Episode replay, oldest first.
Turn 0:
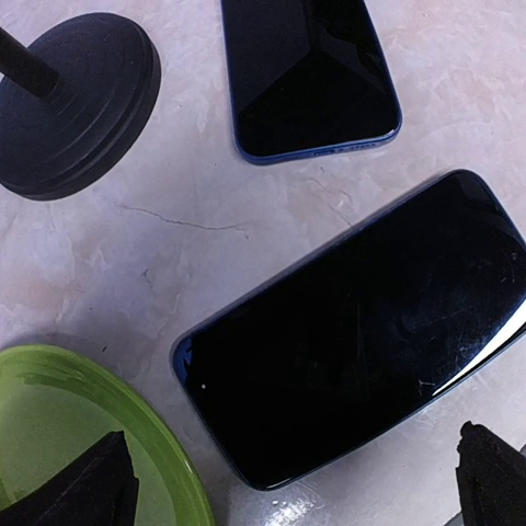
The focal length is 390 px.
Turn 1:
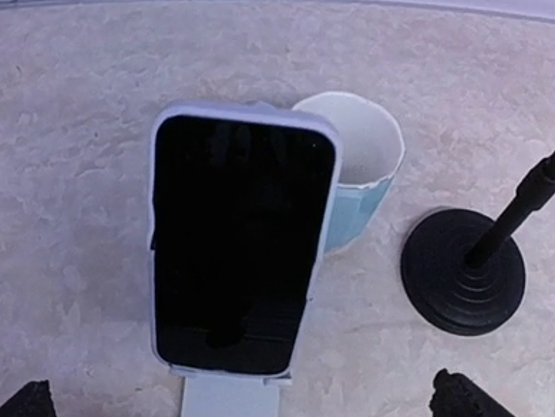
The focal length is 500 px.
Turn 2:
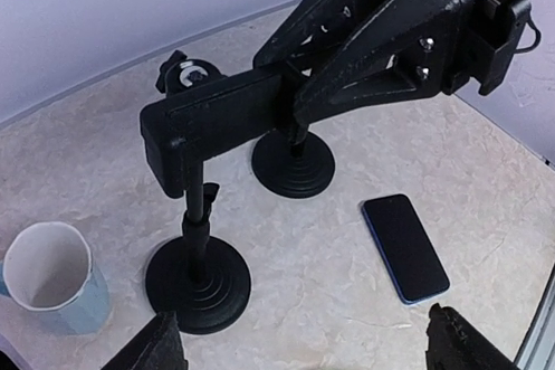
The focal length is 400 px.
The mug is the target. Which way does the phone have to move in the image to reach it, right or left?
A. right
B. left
B.
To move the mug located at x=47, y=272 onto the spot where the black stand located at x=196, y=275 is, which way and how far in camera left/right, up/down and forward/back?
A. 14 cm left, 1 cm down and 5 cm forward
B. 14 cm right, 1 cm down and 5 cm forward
B.
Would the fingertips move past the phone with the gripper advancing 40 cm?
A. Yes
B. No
A.
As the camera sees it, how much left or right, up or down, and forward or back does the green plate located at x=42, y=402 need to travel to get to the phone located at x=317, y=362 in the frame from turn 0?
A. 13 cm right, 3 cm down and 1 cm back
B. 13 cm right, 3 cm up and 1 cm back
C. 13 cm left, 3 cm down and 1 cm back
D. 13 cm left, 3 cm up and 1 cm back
B.
